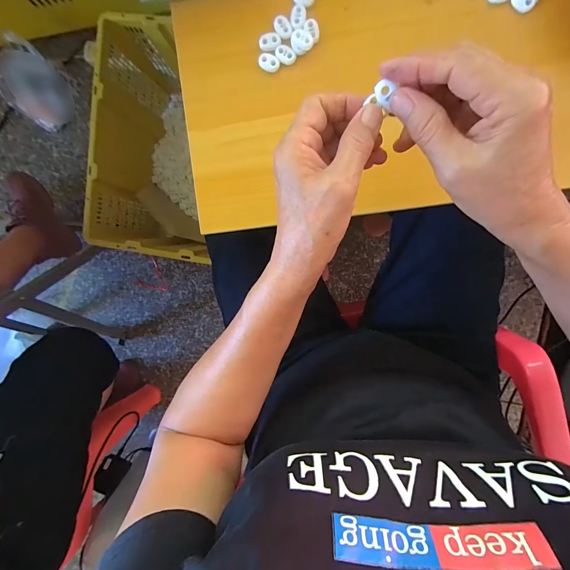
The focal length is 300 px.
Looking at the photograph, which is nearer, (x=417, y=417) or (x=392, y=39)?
(x=417, y=417)

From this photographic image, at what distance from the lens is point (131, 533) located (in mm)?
203

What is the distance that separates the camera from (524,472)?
186mm

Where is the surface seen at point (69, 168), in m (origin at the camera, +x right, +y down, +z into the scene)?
(-0.630, -0.344, 0.890)

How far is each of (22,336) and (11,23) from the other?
0.84m

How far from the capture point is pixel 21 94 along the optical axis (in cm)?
84.0

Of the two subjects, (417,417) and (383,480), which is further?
(417,417)

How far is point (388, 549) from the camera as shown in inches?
6.39

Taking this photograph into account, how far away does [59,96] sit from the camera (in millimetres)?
833

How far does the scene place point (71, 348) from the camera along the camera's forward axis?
621mm

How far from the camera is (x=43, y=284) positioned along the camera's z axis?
63.1cm

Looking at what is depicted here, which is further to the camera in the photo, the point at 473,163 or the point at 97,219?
the point at 97,219

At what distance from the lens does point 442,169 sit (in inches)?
7.53

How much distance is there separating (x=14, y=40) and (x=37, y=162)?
291mm

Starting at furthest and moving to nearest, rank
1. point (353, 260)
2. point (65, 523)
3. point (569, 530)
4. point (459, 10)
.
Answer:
point (353, 260) > point (65, 523) > point (459, 10) > point (569, 530)

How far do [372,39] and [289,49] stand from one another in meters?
0.09

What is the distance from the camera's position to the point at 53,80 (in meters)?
0.81

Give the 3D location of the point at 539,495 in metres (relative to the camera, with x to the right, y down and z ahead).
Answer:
(0.147, 0.121, 0.172)

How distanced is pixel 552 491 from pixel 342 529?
0.406ft

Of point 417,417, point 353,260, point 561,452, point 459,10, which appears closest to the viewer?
point 417,417

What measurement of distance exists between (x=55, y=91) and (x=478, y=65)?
3.511 feet

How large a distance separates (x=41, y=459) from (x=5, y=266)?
451mm

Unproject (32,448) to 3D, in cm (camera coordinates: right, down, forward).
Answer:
(-44.3, 28.6, 54.3)
